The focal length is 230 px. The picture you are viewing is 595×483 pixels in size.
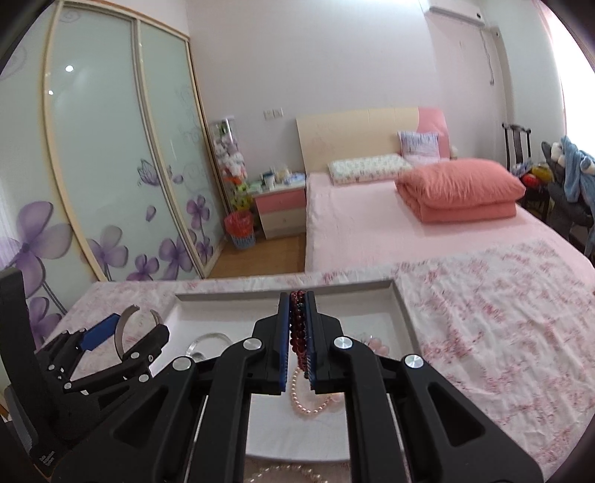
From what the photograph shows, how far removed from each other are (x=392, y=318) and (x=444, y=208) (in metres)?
0.944

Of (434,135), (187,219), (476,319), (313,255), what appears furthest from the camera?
(434,135)

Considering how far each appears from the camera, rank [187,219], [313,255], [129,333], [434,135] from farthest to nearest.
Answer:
[434,135] > [187,219] > [313,255] > [129,333]

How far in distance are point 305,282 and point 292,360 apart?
14.3 cm

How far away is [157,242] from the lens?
1267 millimetres

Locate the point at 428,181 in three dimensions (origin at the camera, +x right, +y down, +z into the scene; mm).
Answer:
(634, -289, 954)

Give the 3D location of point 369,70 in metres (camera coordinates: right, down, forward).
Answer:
(0.673, -1.588, 1.618)

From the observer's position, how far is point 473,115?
1655mm

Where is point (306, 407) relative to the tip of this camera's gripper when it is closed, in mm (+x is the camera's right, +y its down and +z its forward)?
(7, 122, 48)

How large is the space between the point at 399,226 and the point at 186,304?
999 millimetres

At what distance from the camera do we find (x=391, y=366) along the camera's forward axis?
0.231 feet

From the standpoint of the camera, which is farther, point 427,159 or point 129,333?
point 427,159

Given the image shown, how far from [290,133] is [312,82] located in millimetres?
550

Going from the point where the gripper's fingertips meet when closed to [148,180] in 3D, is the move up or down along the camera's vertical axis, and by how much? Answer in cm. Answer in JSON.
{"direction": "up", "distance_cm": 43.0}

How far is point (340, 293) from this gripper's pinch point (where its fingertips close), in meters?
0.171

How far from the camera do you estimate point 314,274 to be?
0.367m

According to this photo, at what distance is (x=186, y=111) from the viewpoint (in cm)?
162.2

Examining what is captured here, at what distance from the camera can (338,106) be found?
1826 millimetres

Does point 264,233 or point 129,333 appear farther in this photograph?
point 264,233

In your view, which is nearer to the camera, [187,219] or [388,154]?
[187,219]

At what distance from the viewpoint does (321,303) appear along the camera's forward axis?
291mm

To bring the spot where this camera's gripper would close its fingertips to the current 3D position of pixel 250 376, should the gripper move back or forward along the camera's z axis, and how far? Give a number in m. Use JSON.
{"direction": "back", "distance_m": 0.062}

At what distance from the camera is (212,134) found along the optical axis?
6.177ft

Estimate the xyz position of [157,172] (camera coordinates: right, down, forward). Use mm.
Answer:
(-950, -470, 1306)

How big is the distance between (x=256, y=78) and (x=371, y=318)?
2231 millimetres

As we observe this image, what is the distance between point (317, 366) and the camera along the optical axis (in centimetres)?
7.0

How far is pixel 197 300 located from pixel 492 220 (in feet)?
4.403
